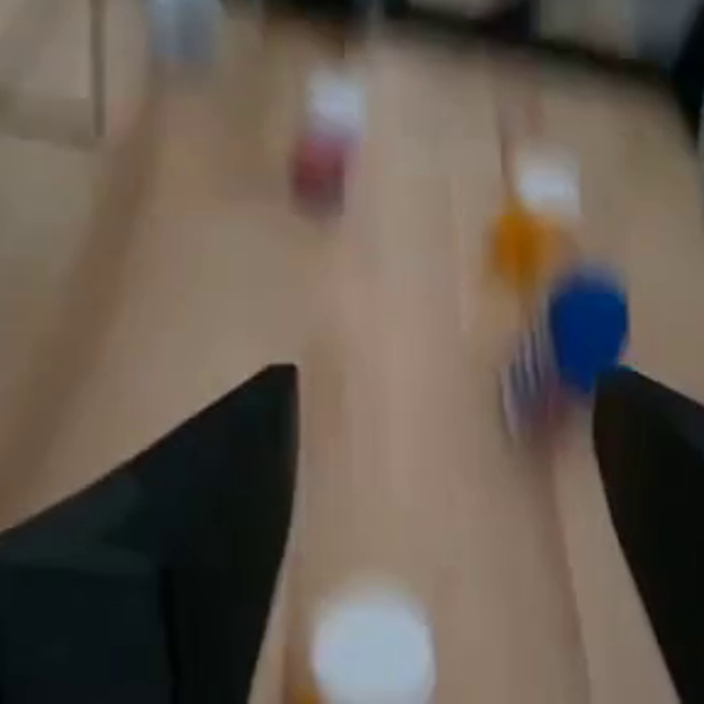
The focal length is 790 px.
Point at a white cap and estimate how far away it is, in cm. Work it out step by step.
Position in the image: (375, 668)
Opposite edges: (314, 644), (431, 644)
Size in pixels = 431 - 314 = 117 px
Actual size ~ 4.2 cm
Distance = focal length * actual size / size in pixels = 790 * 4.2 / 117 = 28.4 cm
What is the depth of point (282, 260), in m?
0.475
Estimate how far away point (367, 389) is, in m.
0.427
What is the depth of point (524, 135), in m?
0.629
